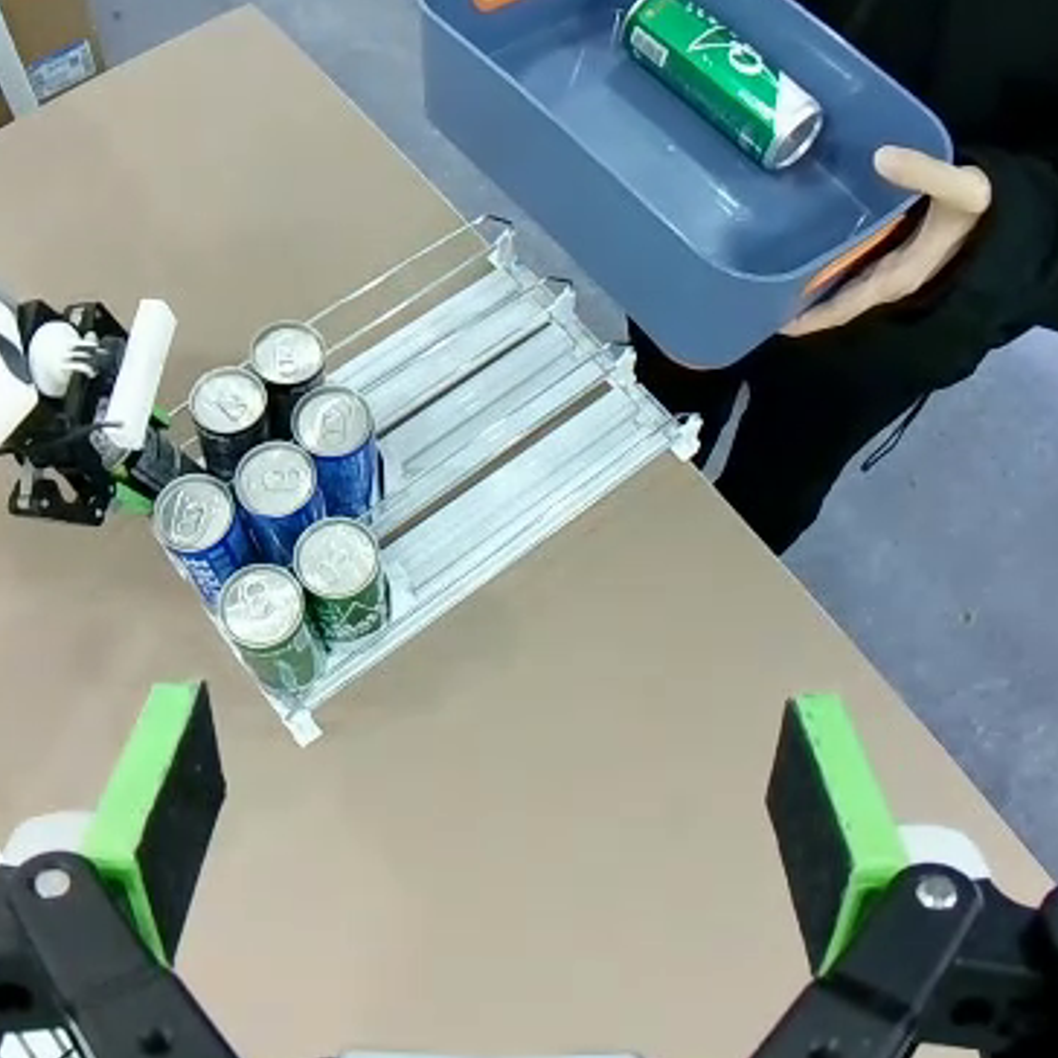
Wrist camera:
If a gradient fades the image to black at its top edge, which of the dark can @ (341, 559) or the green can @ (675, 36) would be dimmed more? the green can
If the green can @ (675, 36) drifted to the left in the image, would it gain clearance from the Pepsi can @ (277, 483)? no
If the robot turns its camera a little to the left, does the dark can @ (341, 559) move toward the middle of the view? yes
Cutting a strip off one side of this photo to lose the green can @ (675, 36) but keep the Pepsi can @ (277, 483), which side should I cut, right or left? right
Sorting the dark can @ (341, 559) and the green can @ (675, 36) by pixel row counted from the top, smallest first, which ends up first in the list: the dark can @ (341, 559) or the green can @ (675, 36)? the green can
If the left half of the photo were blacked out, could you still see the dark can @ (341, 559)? no
